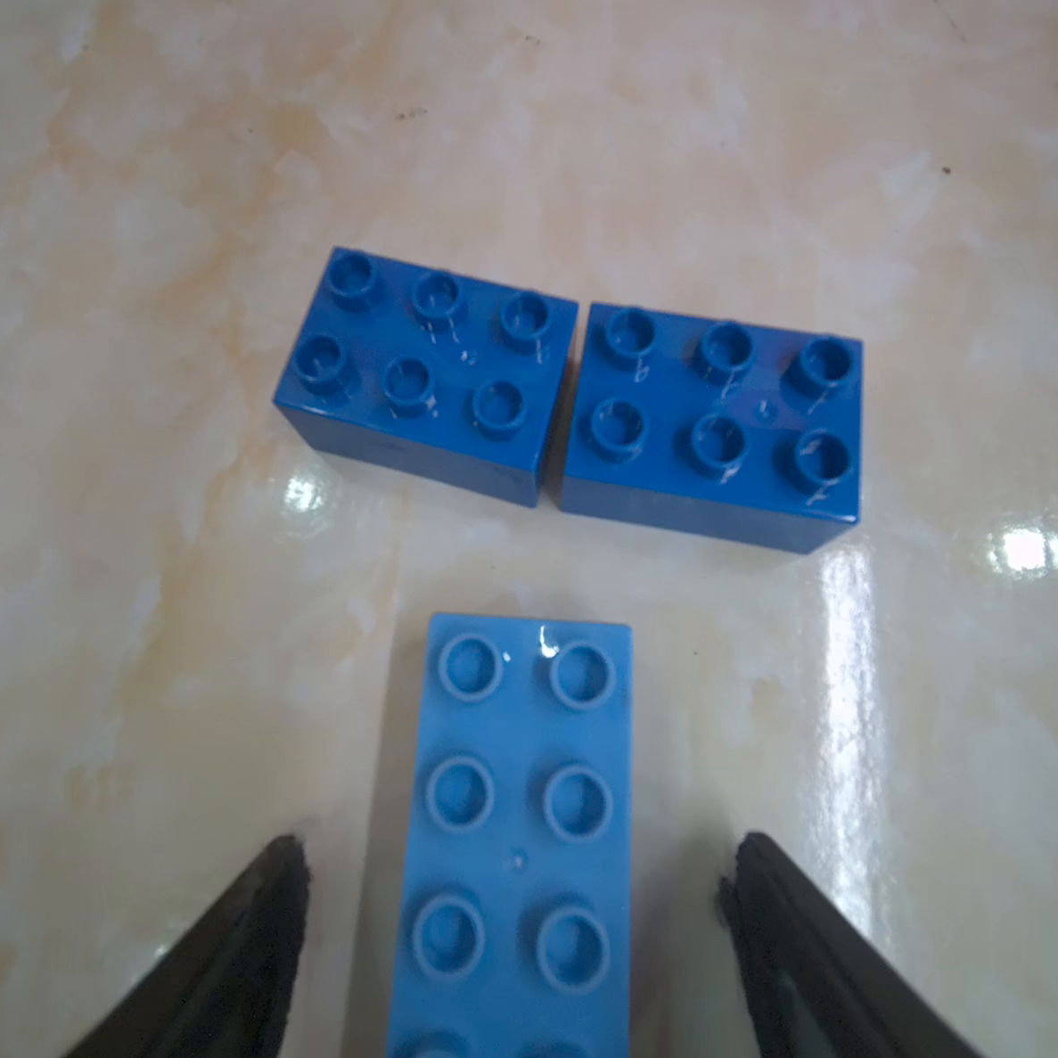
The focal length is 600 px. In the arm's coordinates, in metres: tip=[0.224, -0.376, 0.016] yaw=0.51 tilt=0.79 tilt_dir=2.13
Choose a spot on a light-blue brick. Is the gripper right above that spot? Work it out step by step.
Light-blue brick: at (519, 835)
Going straight down, the gripper lands at: (526, 862)
Offset right in the picture: about 0.000 m
Offset up in the picture: about 0.006 m
Picture right, in the arm's axes = (cos(yaw), sin(yaw)) = (cos(0.51), sin(0.51)) = (0.873, 0.488)
Picture up, in the arm's axes = (-sin(yaw), cos(yaw)) = (-0.488, 0.873)
Move = offset right * picture right + offset up * picture up = 0.000 * (0.873, 0.488) + 0.006 * (-0.488, 0.873) = (-0.003, 0.005) m
Goal = tip + move = (0.224, -0.376) + (-0.003, 0.005) = (0.221, -0.371) m
Distance to move = sqrt((-0.003)^2 + 0.005^2) = 0.006 m
Lined up (within 0.02 m)? 0.006 < 0.02, so yes
